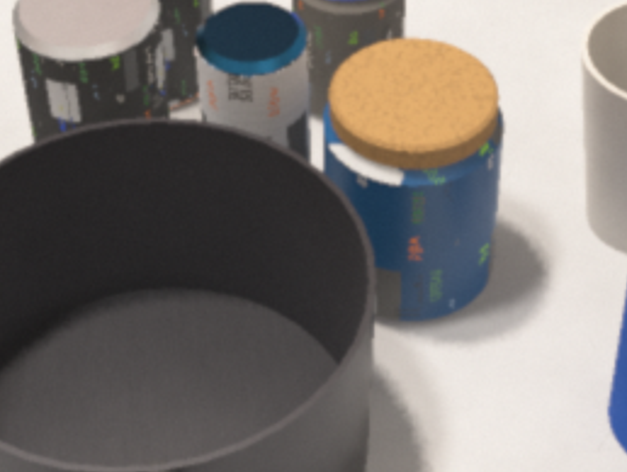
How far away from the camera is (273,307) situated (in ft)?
2.870

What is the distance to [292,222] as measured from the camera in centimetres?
82.2

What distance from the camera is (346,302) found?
31.87 inches

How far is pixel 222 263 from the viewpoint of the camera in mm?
869

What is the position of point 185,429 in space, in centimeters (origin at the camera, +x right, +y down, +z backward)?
(-6.0, 9.0, -82.7)

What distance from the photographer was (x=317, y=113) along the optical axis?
0.971 meters

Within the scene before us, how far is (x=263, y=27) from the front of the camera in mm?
825

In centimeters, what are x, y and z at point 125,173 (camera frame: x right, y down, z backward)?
(-8.9, -2.9, -83.1)

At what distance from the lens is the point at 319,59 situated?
0.941m

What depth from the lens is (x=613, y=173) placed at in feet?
2.833

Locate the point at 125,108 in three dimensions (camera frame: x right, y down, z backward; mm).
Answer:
(-95, -64, -885)

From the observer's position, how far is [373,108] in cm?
80.7
